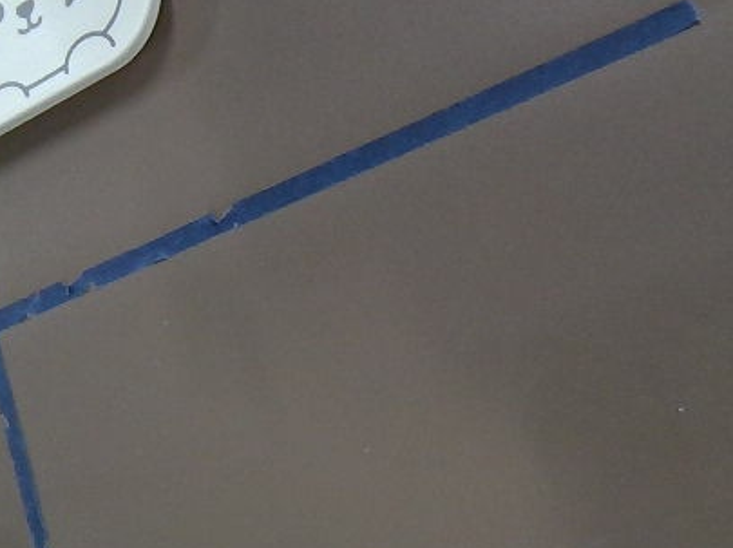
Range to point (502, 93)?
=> Close to 12 in.
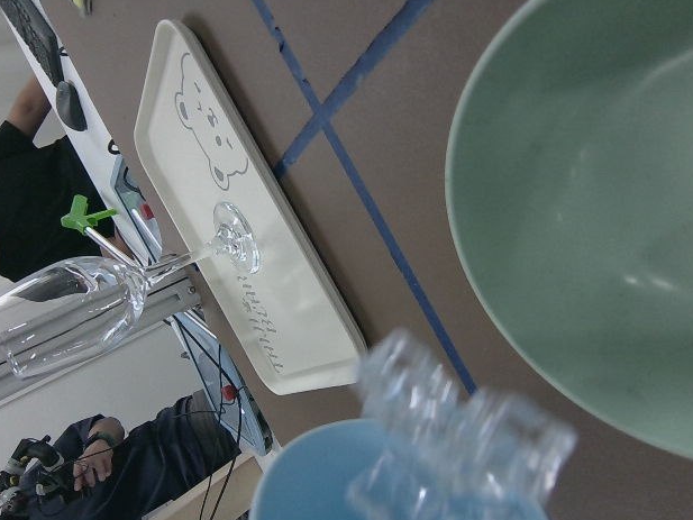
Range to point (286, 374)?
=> Close to 21 in.
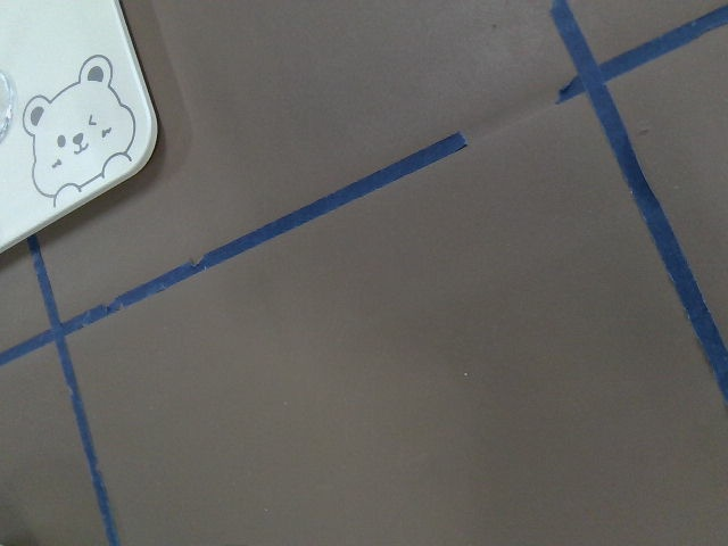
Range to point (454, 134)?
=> Close to 12 in.
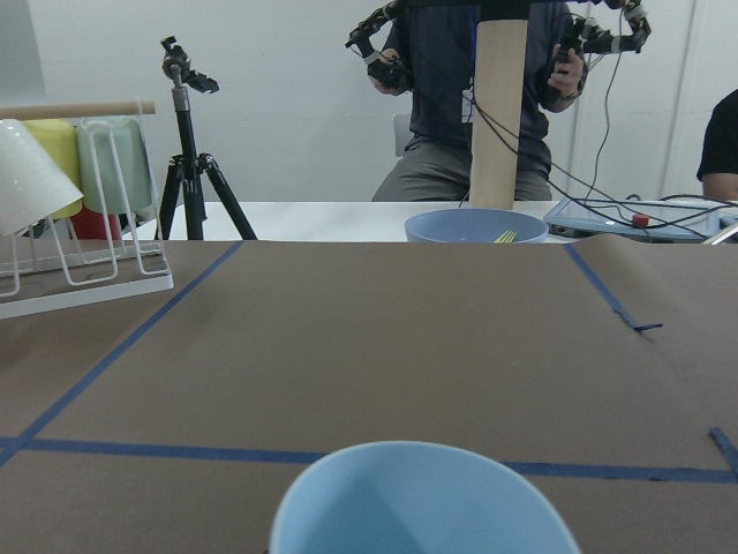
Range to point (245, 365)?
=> Close to 15 in.
